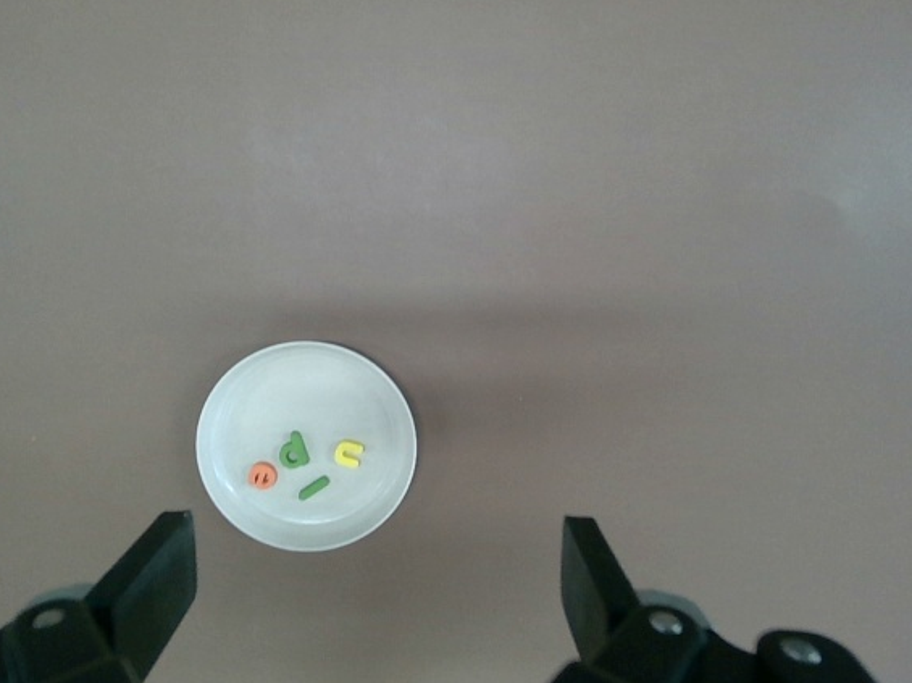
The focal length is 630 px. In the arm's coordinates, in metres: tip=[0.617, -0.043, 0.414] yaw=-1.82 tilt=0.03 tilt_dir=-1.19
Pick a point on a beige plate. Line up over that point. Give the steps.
Beige plate: pixel (268, 394)
Going straight down, the gripper lands at: (397, 322)
Offset right in the picture ≈ -0.120 m
Offset up in the picture ≈ -0.066 m
Picture right, in the arm's axes = (cos(yaw), sin(yaw)) = (cos(-1.82), sin(-1.82)) = (-0.247, -0.969)
Picture up, in the arm's axes = (-sin(yaw), cos(yaw)) = (0.969, -0.247)
Move = offset right * picture right + offset up * picture up = -0.120 * (-0.247, -0.969) + (-0.066) * (0.969, -0.247) = (-0.034, 0.133) m
Target = tip + move = (0.617, -0.043) + (-0.034, 0.133) = (0.583, 0.090) m
Distance to move = sqrt((-0.034)^2 + 0.133^2) = 0.137 m
Lined up already (within 0.02 m)? 0.137 >= 0.02, so no
